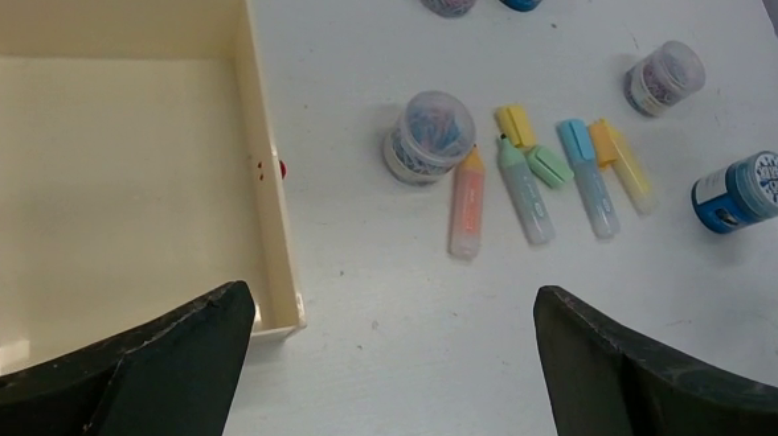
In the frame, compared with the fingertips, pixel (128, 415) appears lower.
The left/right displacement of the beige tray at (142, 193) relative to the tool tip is 17.7cm to the left.
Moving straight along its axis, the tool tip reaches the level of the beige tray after 16.2cm.
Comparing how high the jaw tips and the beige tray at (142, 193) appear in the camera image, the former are lower.
